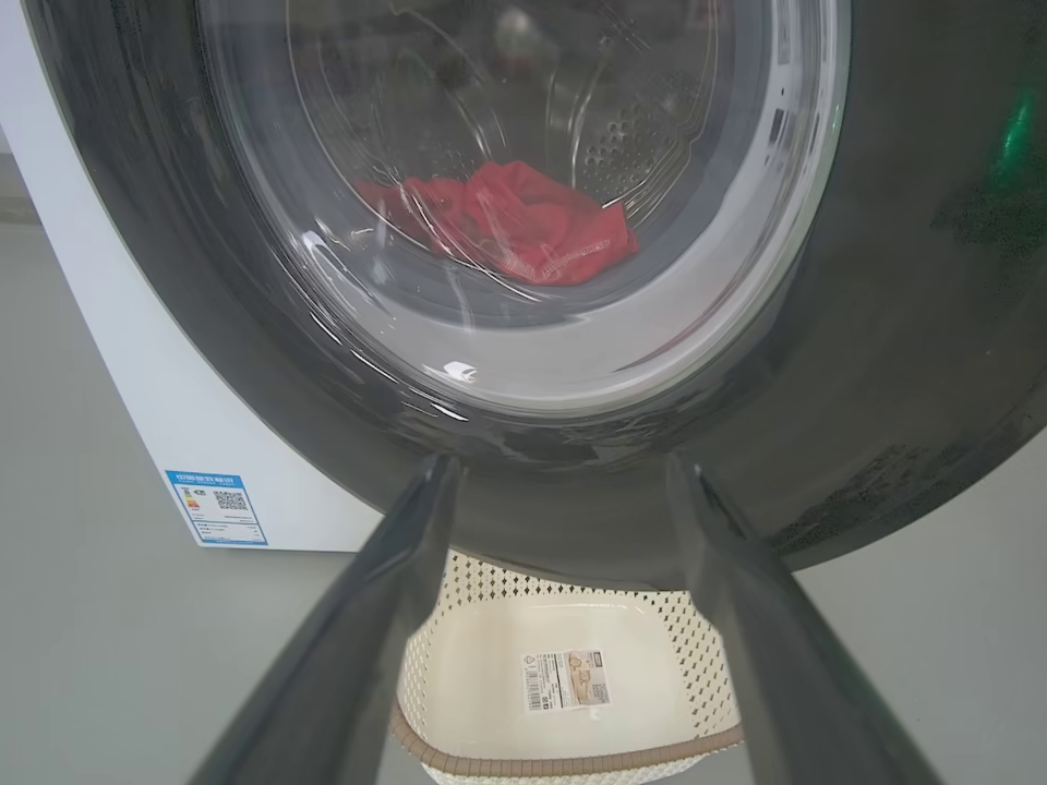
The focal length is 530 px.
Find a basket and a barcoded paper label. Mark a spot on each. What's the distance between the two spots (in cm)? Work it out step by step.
Basket: pixel (526, 641), depth ≈ 54.7 cm
Barcoded paper label: pixel (565, 674), depth ≈ 52.5 cm
Gap in the image plane ≈ 4.7 cm
Depth gap = 54.7 − 52.5 = 2.2 cm
Total distance = √(gap in the image plane² + depth gap²) = √(4.7² + 2.2²) = 5.2 cm
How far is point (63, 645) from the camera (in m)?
0.484
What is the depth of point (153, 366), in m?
0.408
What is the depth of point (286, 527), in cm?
54.0
